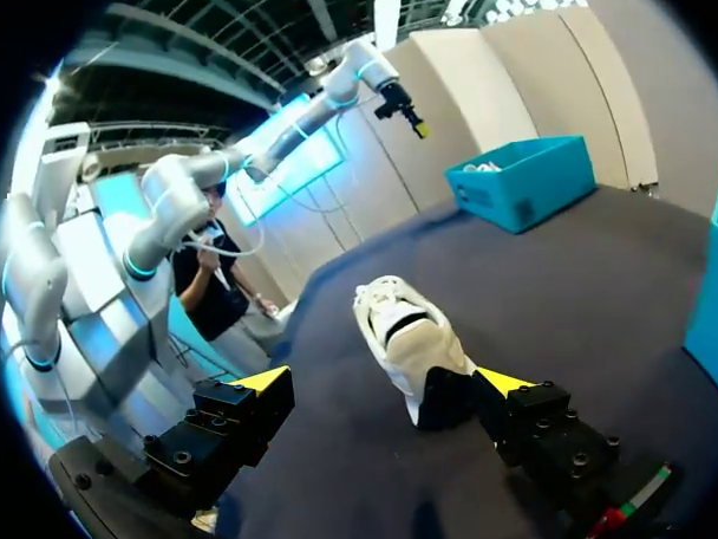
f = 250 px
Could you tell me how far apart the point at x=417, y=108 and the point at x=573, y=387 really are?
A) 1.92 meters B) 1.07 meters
A
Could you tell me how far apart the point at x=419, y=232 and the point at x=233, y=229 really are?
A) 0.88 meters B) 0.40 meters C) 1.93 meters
C
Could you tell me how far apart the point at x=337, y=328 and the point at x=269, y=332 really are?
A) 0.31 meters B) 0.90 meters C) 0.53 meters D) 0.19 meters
B
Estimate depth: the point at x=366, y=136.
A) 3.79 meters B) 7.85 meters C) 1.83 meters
C
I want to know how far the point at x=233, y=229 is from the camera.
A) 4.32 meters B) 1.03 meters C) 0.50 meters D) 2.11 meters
D
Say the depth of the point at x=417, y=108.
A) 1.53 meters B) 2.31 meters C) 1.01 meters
A
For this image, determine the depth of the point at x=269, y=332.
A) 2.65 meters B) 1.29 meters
B
